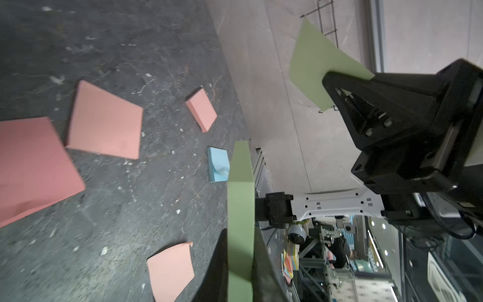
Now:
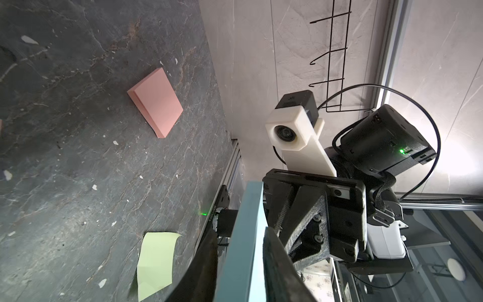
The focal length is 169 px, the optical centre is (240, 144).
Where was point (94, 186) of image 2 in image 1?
[173, 151]
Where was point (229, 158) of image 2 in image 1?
[254, 162]
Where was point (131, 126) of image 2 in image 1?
[188, 122]
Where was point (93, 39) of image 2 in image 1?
[170, 73]
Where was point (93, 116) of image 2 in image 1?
[171, 113]
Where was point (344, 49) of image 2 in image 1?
hidden
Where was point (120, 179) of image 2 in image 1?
[184, 152]
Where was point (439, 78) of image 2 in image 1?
[433, 63]
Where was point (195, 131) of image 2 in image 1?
[226, 134]
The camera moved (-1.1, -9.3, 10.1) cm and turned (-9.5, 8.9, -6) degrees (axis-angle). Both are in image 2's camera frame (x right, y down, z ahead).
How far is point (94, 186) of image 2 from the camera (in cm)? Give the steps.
In image 1: (173, 151)
Lens distortion: small
Corrected for the turn = (173, 151) rotated by (9.5, -8.9, 6) degrees = (141, 113)
Parallax in y = 113 − 186 = -73 px
Pixels from centre = 113 − 144 = -31 px
Depth = (focal length × move down − pixels from centre × move ahead) / parallax = (169 × (-9.3) − (-31) × 10.1) / (-73) = (-1571.7 − (-313.1)) / (-73) = -1258.6 / (-73) = 17.2 cm
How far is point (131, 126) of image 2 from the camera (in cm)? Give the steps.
In image 1: (188, 122)
Lens distortion: small
Corrected for the turn = (188, 122) rotated by (9.5, -8.9, 6) degrees = (159, 83)
Parallax in y = 83 − 126 = -43 px
Pixels from centre = 83 − 144 = -61 px
Depth = (focal length × move down − pixels from centre × move ahead) / parallax = (169 × (-9.3) − (-61) × 10.1) / (-43) = (-1571.7 − (-616.1)) / (-43) = -955.6 / (-43) = 22.2 cm
